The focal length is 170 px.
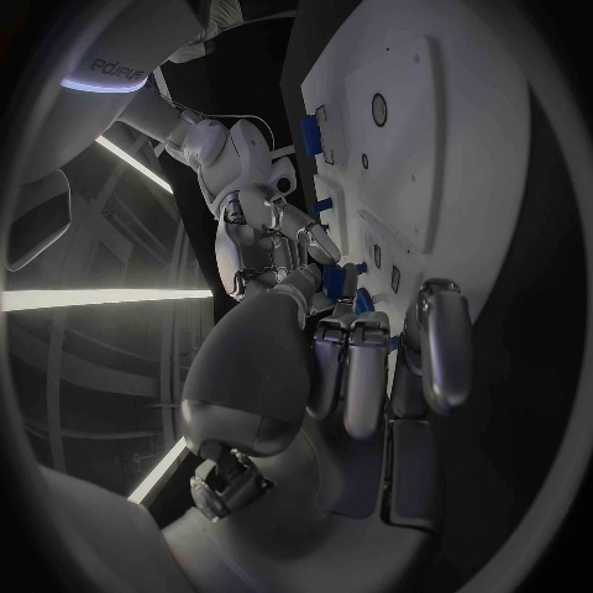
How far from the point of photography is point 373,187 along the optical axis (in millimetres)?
141

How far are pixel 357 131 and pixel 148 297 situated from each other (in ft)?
6.141

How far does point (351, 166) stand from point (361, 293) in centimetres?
15.3

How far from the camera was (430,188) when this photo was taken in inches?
2.91

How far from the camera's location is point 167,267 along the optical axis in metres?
1.847

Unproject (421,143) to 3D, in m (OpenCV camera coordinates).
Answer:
(0.072, -0.073, 0.067)

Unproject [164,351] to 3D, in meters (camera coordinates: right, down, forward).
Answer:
(-1.531, 0.486, 1.515)

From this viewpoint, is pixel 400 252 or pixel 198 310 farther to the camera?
pixel 198 310

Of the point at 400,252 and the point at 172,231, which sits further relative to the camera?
the point at 172,231

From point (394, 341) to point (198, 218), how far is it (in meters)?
1.555

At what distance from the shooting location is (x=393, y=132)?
86 mm

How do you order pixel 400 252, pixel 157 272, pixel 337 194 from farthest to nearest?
pixel 157 272 > pixel 337 194 > pixel 400 252

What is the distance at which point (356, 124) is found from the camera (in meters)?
0.128

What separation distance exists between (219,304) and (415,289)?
1483 mm

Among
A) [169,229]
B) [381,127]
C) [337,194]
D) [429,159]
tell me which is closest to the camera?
[429,159]

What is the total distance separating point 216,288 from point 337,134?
1.547m

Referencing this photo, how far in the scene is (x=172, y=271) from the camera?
1.880 m

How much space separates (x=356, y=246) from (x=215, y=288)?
1506 millimetres

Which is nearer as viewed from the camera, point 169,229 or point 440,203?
point 440,203

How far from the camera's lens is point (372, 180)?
0.139m

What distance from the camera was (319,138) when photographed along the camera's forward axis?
0.245 meters

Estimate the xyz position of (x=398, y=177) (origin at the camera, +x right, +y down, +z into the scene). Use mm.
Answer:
(74, -73, 101)

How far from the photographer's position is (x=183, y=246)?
2.112 meters
